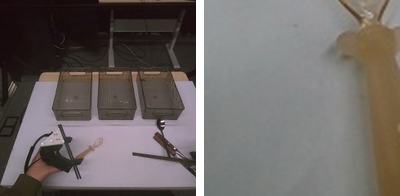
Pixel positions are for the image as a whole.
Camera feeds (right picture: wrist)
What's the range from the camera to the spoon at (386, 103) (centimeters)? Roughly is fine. About 14cm.
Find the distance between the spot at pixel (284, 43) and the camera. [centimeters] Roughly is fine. Looks like 17cm.
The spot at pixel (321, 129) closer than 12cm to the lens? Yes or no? no
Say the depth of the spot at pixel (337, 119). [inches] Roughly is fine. Close to 6in.
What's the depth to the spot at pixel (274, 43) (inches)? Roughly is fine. Roughly 7in.
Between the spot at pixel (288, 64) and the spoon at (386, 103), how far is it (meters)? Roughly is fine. My estimate is 0.04m.
